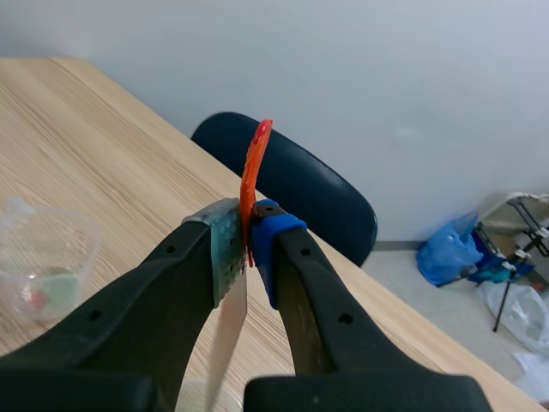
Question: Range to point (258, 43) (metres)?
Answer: Approx. 0.877 m

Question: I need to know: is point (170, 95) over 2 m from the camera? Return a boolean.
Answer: False

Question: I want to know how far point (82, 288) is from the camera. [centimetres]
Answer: Approx. 37.1 cm

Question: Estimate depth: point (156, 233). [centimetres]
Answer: Approx. 48.1 cm

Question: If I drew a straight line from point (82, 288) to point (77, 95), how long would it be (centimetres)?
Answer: Approx. 46.8 cm

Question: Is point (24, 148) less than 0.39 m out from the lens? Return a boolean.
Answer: False

